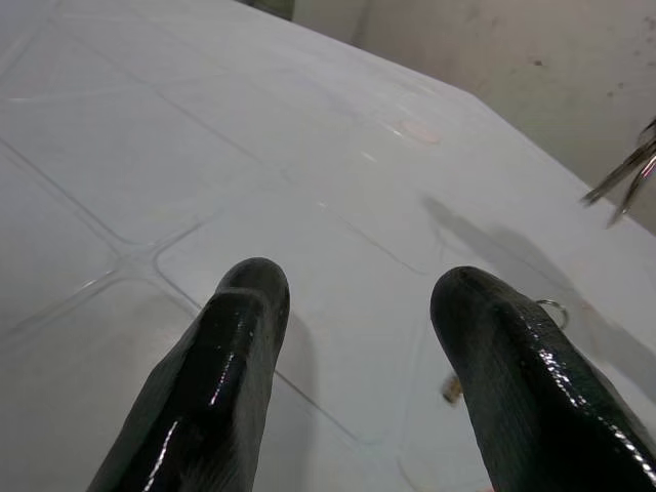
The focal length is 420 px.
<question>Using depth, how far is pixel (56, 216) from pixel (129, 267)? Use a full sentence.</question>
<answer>The segment joining pixel (56, 216) and pixel (129, 267) has a length of 3.5cm.</answer>
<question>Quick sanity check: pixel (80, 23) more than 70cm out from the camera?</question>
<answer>no</answer>
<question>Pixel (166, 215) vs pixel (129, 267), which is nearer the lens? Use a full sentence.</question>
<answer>In this photo, of pixel (166, 215) and pixel (129, 267), the one closer to the camera is pixel (129, 267).</answer>
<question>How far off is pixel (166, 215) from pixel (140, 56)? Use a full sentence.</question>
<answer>The estimated distance from pixel (166, 215) to pixel (140, 56) is 21.1cm.</answer>
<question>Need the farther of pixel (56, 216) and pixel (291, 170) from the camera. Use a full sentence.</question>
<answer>Comparing pixel (56, 216) with pixel (291, 170), the object at greater depth is pixel (291, 170).</answer>
